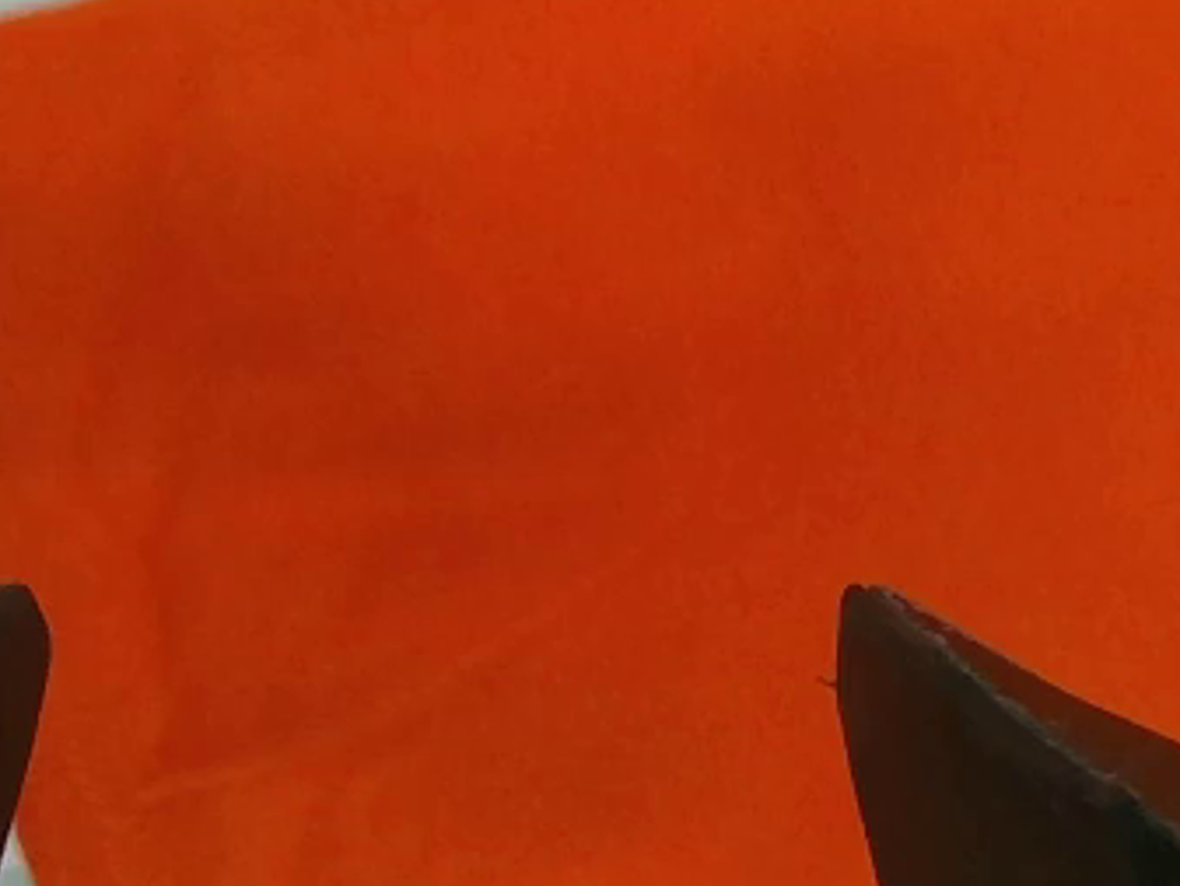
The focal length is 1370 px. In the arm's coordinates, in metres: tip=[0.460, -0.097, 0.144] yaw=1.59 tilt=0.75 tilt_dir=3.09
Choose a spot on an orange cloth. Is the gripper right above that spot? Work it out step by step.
Orange cloth: pixel (1034, 197)
Going straight down, the gripper lands at: (415, 456)
Error right in the picture ≈ 0.124 m
Error up in the picture ≈ 0.051 m
Picture right, in the arm's axes = (cos(yaw), sin(yaw)) = (cos(1.59), sin(1.59)) = (-0.019, 1.000)
Picture up, in the arm's axes = (-sin(yaw), cos(yaw)) = (-1.000, -0.019)
Move = error right × picture right + error up × picture up = 0.124 × (-0.019, 1.000) + 0.051 × (-1.000, -0.019) = (-0.053, 0.123) m
New position = tip + move = (0.460, -0.097) + (-0.053, 0.123) = (0.407, 0.026) m
Length of the move = √((-0.053)² + 0.123²) = 0.134 m
Lined up (within 0.02 m)? 0.134 ≥ 0.02, so no
